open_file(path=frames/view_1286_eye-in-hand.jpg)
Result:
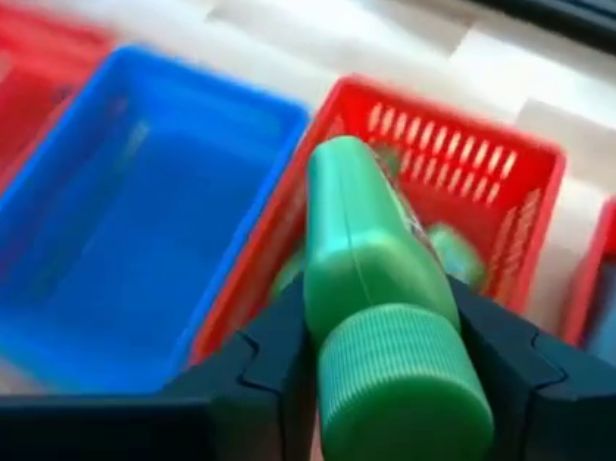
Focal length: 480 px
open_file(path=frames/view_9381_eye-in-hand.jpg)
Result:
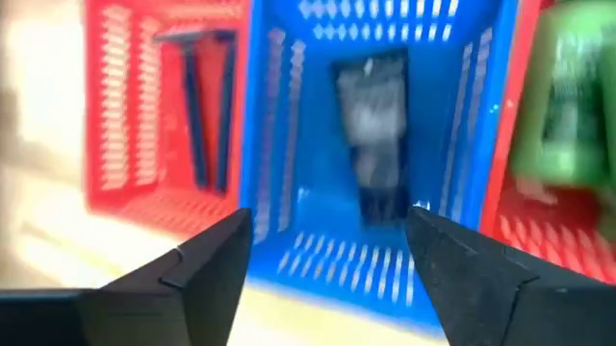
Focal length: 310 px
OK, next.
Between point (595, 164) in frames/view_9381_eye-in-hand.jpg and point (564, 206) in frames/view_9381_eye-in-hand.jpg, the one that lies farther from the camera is point (564, 206) in frames/view_9381_eye-in-hand.jpg.
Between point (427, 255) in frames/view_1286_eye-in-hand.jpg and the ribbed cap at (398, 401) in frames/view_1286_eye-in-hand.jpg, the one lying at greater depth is point (427, 255) in frames/view_1286_eye-in-hand.jpg.
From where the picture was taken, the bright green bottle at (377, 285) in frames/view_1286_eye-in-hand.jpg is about 7.3 cm away.
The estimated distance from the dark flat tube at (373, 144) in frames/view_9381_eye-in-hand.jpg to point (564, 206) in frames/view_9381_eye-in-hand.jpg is 10.1 cm.
